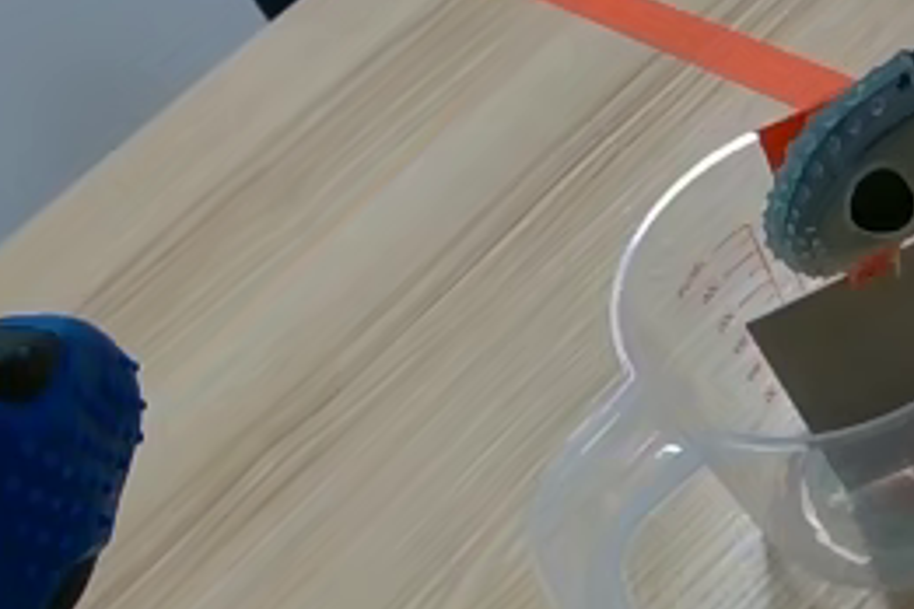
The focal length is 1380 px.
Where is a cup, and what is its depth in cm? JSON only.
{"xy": [908, 498], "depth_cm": 29.8}
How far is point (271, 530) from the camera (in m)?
0.426
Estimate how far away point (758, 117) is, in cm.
46.2
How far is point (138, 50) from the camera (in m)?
1.463
